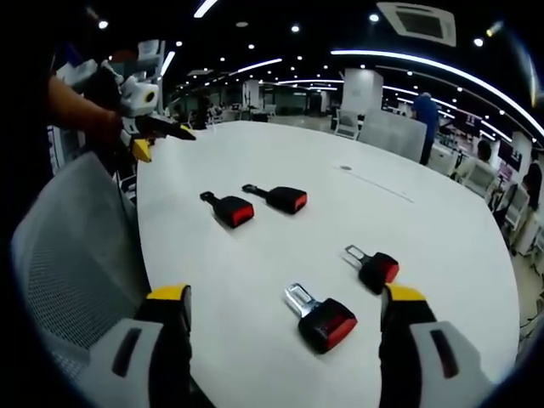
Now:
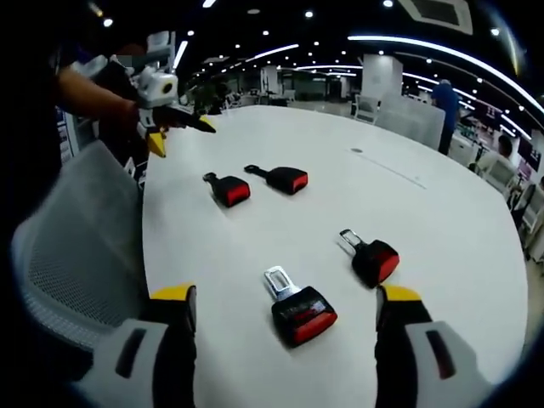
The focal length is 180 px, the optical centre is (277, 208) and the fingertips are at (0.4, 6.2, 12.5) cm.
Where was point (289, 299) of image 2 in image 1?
[314, 311]
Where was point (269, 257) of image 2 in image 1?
[283, 275]
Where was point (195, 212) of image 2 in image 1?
[198, 233]
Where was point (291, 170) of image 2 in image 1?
[291, 190]
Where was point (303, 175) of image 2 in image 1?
[302, 195]
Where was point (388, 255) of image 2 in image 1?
[390, 265]
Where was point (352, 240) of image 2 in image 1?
[356, 255]
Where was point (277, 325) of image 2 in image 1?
[304, 335]
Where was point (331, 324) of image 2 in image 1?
[351, 330]
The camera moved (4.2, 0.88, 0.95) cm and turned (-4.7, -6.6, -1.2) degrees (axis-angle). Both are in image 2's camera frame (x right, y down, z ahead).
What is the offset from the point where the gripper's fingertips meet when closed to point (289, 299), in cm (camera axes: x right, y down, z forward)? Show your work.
In image 1: (314, 311)
Lens distortion: too large to triangulate
Depth by eye ~ 14.8 cm
Right of the camera ~ 1.1 cm
Down from the camera ~ 8.3 cm
From the fingertips = (right, down, depth) - fingertips = (1.1, 8.3, 14.8) - (0.4, 6.2, 12.5) = (0.7, 2.1, 2.3) cm
If I closed now, would that point be between the fingertips? no
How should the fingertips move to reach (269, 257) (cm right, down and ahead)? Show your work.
In image 1: (283, 275)
Lens distortion: small
Corrected for the turn = (283, 275) rotated by (4.7, 6.6, 1.2) degrees = (302, 260)
Shift in x = 302 - 269 = 33 px
Pixels from centre = 302 - 277 = 25 px
Depth = (focal length * move right - pixels from centre * move ahead) / shift = (180 * 4.2 - 25 * 0.95) / 33 = (756 - 23.75) / 33 = 732.25 / 33 = 22.2 cm
Right of the camera ~ -1.0 cm
Down from the camera ~ 6.3 cm
From the fingertips = (right, down, depth) - fingertips = (-1.0, 6.3, 22.2) - (0.4, 6.2, 12.5) = (-1.4, 0.1, 9.7) cm
If I closed now, would that point be between the fingertips? no
